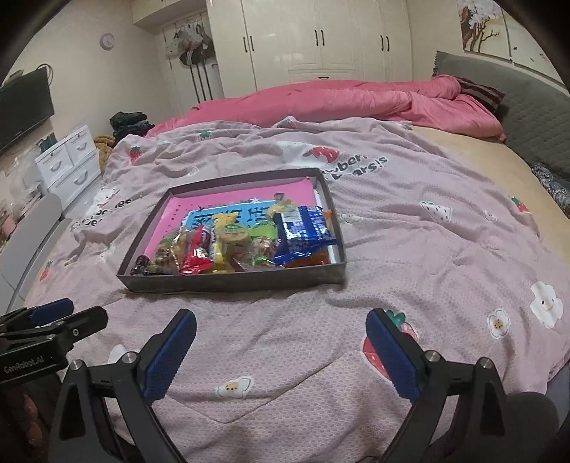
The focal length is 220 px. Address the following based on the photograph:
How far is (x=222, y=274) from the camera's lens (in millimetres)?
224

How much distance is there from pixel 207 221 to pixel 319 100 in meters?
0.653

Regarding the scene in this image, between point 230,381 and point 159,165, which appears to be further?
point 159,165

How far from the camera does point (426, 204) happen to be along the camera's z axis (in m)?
0.280

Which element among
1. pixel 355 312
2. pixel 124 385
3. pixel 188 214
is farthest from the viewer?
pixel 188 214

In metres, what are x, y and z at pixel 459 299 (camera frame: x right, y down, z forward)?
(0.199, 0.056, 0.182)

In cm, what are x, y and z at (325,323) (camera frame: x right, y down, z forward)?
(4.2, 7.4, 20.5)

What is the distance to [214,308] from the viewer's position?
0.763 feet

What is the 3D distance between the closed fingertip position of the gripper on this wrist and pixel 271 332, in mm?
91

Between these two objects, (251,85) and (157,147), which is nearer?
(157,147)

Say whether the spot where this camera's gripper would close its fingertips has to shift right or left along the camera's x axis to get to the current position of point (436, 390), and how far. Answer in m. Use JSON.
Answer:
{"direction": "right", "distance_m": 0.048}

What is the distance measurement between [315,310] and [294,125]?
1.748 ft

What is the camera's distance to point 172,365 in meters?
0.075

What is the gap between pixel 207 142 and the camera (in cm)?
54.1

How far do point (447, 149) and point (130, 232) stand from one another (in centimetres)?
75.3

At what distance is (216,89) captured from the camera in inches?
96.28

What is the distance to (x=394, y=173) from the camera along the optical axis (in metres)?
0.352

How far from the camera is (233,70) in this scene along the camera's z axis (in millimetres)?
1850

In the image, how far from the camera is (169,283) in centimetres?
23.8

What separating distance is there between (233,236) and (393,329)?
0.197 m

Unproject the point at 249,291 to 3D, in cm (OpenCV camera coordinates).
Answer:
(-3.7, 4.8, 24.5)

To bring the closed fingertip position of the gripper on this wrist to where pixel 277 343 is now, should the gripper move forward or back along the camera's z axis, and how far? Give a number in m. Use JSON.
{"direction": "forward", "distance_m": 0.069}

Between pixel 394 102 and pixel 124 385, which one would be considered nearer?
pixel 124 385

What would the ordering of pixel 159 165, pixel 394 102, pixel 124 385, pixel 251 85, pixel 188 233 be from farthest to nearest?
pixel 251 85 → pixel 394 102 → pixel 159 165 → pixel 188 233 → pixel 124 385

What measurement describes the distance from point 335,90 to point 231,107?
428 mm

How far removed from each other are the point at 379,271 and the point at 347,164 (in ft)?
0.837

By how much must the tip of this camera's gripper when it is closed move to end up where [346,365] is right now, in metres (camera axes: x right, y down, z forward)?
(0.055, 0.067, 0.039)
